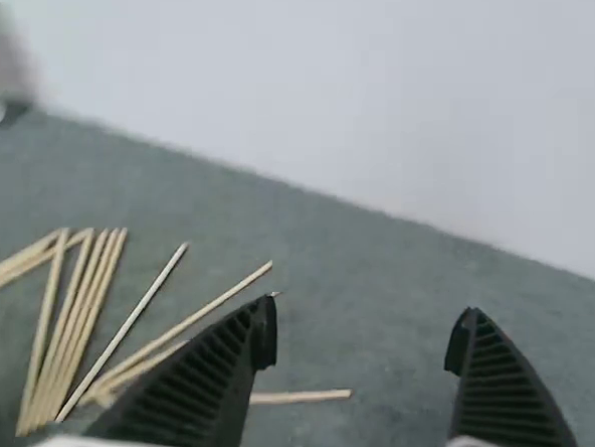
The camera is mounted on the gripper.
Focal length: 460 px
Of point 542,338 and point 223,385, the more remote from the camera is point 542,338.
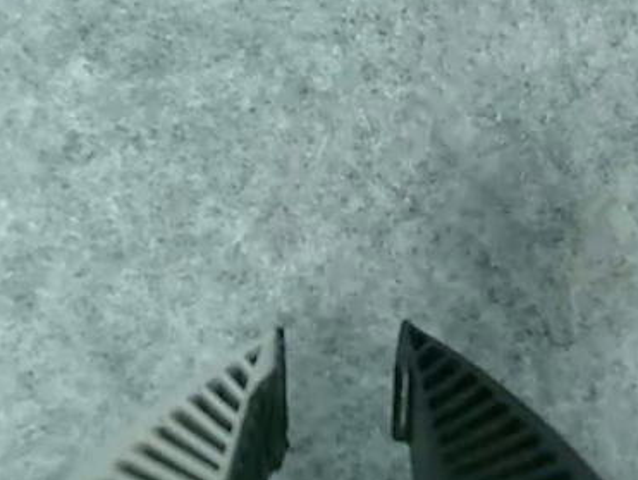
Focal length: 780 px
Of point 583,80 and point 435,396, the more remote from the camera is point 583,80.
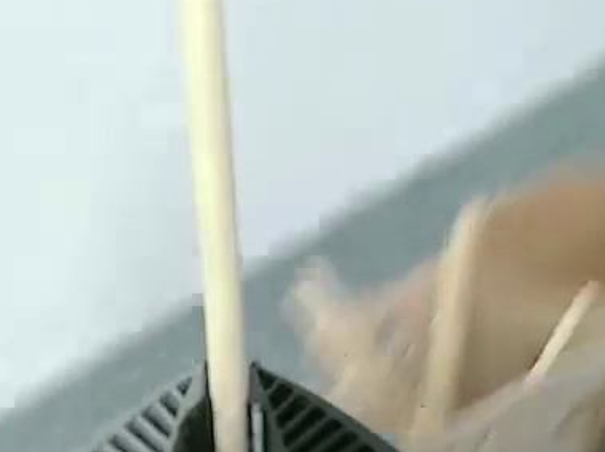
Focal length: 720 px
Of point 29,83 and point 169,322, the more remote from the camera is point 169,322.
